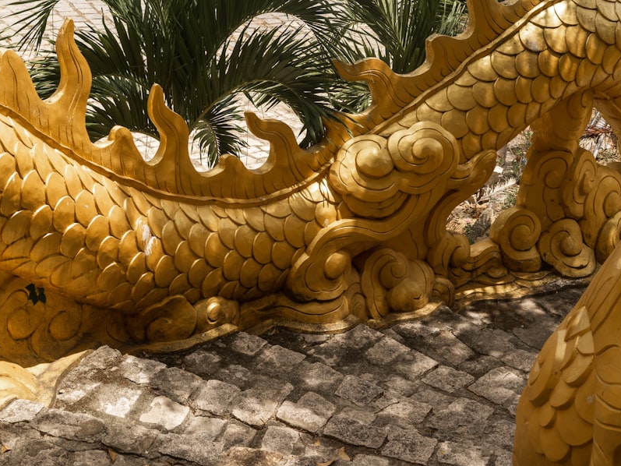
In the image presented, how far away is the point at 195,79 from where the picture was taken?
468cm

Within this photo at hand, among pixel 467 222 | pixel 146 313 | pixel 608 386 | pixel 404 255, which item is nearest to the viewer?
pixel 608 386

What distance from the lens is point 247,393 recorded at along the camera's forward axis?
135 inches

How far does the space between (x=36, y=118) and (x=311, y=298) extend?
63.6 inches

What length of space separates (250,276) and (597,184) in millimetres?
2311

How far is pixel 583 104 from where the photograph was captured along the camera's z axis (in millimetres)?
4827

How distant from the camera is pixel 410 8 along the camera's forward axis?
188 inches

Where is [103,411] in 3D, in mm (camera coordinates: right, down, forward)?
(-770, 664, 3153)

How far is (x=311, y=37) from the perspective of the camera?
451 centimetres

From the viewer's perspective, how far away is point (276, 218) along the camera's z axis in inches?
164

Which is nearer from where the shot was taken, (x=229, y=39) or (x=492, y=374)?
(x=492, y=374)

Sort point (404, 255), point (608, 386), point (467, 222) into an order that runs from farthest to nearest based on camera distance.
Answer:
point (467, 222) > point (404, 255) > point (608, 386)

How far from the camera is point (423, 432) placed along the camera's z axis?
3264mm

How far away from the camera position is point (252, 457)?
2.96m

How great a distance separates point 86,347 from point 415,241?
1.88m

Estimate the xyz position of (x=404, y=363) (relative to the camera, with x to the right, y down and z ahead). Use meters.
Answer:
(0.44, 0.60, 3.96)

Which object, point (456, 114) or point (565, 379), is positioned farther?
point (456, 114)

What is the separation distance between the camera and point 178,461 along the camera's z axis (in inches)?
114

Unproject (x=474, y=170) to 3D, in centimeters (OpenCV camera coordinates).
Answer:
(87, -33, 453)

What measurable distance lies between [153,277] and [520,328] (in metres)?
2.10

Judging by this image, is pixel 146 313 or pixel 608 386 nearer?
pixel 608 386

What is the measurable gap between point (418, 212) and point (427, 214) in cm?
18

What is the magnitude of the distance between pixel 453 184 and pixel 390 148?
1.59 ft
